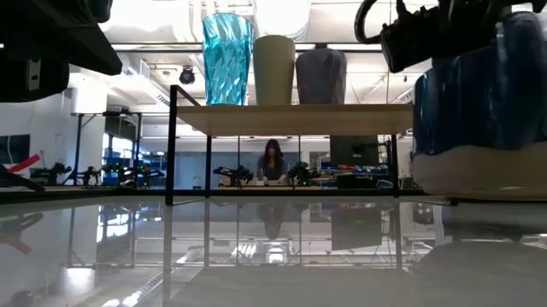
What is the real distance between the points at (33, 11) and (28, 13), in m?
0.005
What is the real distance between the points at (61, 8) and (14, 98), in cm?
10.4
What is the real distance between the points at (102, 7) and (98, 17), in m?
0.012
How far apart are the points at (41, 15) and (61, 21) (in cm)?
1.2
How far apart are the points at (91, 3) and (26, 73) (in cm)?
8.8
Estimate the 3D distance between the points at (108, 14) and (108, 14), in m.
0.001
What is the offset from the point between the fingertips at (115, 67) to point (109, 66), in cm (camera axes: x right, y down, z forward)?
-0.1, 0.1, -0.6
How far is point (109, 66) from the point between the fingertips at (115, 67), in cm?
0.6
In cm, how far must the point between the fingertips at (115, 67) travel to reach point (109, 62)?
0.8
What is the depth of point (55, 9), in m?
0.193
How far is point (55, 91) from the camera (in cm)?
28.2
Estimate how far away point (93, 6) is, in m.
0.271
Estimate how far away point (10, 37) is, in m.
0.201
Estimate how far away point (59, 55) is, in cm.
20.7
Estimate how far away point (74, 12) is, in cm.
21.0
